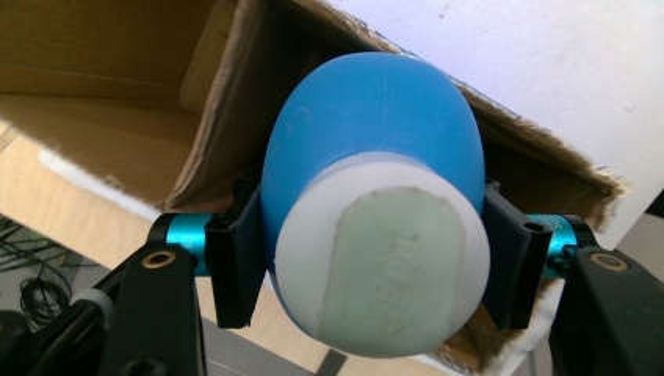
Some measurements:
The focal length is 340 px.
Compared with the spot at 212,149, is the spot at 354,318 closer to the camera?
Yes

What's the depth of the spot at 420,271 in this frame?
0.063 m

distance from camera to the spot at 126,312?
0.057 m

Which one is more in the foreground, the spot at 169,202 or the spot at 213,173?
The spot at 169,202

